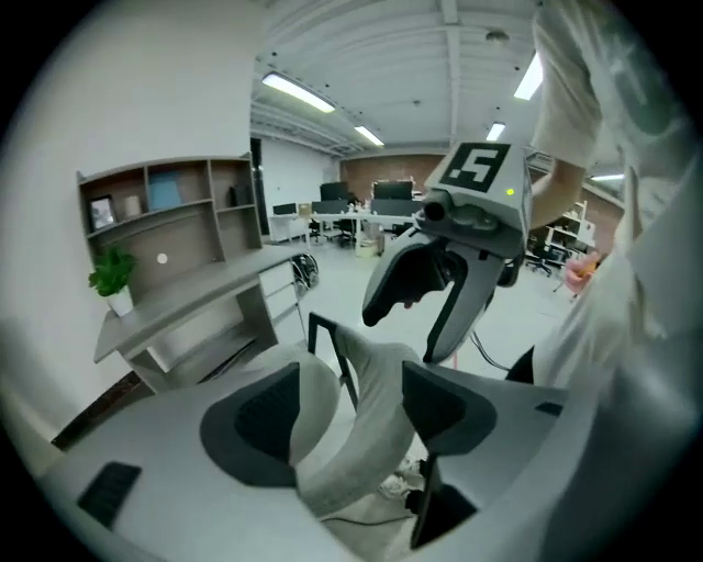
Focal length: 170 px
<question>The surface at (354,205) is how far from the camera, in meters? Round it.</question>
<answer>About 2.74 m.</answer>
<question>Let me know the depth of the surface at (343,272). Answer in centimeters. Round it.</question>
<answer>Depth: 234 cm.</answer>
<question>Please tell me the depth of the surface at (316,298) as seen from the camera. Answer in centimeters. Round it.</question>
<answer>175 cm from the camera.</answer>
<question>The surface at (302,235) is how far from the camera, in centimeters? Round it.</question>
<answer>I'd estimate 454 cm.</answer>
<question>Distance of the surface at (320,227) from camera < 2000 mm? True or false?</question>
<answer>false</answer>
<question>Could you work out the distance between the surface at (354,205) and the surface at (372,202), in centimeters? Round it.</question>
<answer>I get 45 cm.</answer>
